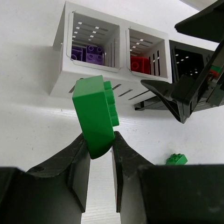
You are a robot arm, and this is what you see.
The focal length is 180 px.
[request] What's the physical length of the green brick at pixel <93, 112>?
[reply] 0.051 meters
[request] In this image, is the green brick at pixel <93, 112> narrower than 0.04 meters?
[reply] Yes
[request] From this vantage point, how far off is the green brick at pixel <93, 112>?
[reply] 0.110 meters
